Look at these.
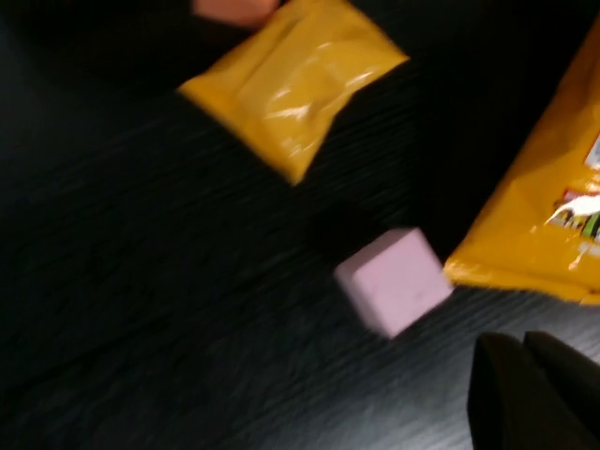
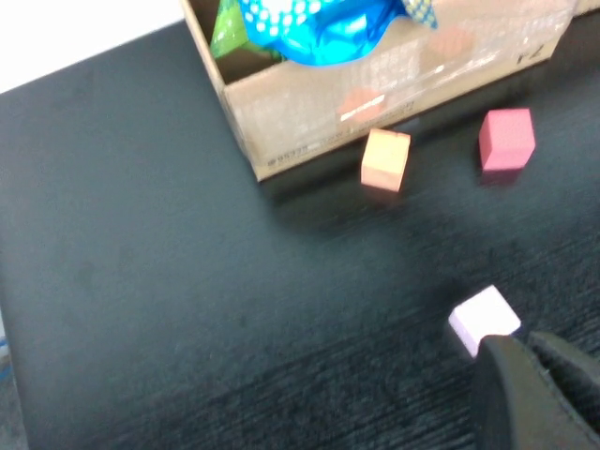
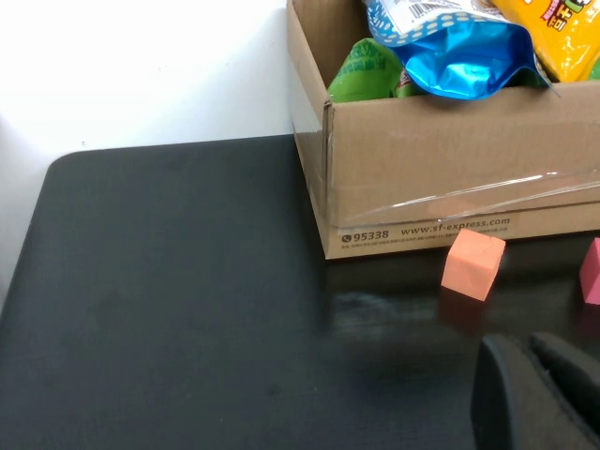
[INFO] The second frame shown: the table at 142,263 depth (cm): 52.8
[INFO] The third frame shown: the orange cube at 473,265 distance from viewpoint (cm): 44.3
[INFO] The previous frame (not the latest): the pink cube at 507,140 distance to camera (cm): 49.4
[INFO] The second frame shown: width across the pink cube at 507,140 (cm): 4.5
